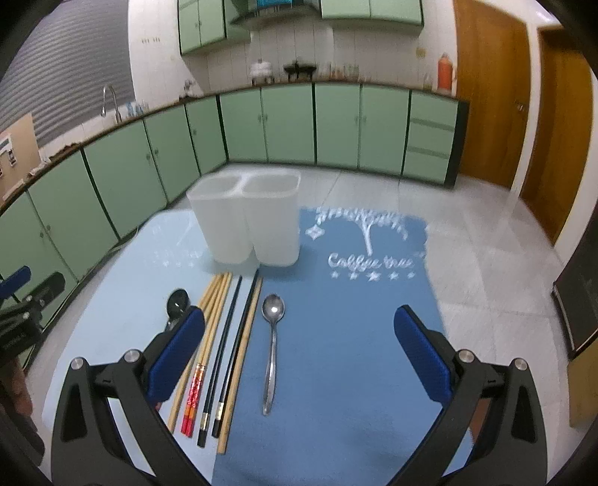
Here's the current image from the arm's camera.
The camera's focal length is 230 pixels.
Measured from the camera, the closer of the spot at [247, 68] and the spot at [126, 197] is the spot at [126, 197].
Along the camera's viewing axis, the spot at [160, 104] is 1.7 m out.
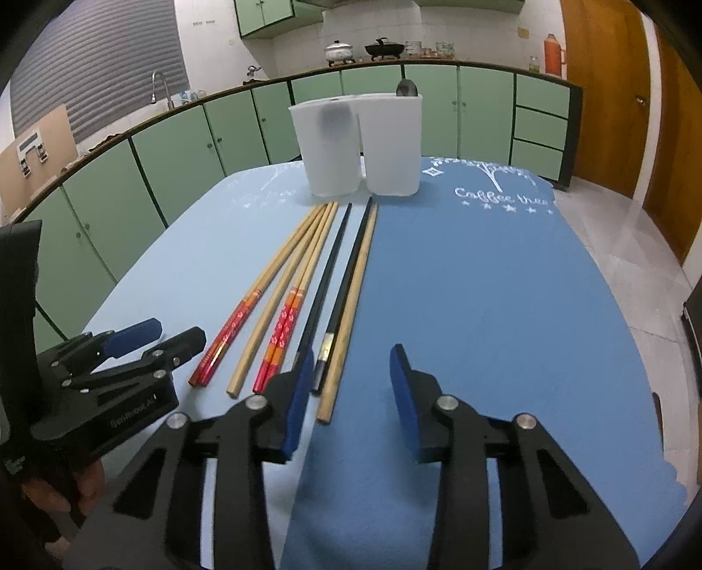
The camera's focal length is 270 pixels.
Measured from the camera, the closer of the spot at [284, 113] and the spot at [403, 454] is the spot at [403, 454].
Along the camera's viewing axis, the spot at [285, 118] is 1.8 m out.
